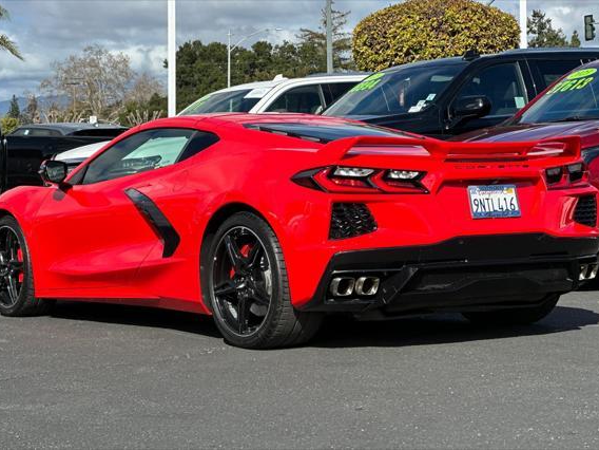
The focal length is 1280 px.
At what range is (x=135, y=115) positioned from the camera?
79.5m

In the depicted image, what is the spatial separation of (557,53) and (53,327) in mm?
6847

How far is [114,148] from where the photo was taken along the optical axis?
8.53 meters

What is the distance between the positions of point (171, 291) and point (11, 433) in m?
2.45

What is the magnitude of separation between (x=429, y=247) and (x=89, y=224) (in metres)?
2.58

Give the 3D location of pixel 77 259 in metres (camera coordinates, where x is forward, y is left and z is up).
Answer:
(8.47, 1.47, -0.23)

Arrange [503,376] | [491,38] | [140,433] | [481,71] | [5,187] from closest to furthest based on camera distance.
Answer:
[140,433], [503,376], [481,71], [5,187], [491,38]

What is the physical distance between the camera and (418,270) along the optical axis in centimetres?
674

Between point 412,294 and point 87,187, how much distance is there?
2653 mm

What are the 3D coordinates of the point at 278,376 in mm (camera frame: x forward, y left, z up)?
(6449, 103, -760)

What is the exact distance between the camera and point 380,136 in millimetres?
6897

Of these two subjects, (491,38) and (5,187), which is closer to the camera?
(5,187)

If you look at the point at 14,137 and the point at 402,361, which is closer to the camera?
the point at 402,361

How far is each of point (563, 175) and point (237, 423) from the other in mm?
2880

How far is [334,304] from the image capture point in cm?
675

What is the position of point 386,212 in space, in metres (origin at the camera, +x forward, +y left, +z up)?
(6.73, -0.46, 0.06)

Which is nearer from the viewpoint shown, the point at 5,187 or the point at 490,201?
the point at 490,201

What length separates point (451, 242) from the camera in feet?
22.4

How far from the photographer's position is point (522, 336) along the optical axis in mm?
7718

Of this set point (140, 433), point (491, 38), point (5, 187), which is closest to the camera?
point (140, 433)

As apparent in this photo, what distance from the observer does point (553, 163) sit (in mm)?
7320

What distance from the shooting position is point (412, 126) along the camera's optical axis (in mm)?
12052

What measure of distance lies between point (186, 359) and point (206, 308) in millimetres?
473
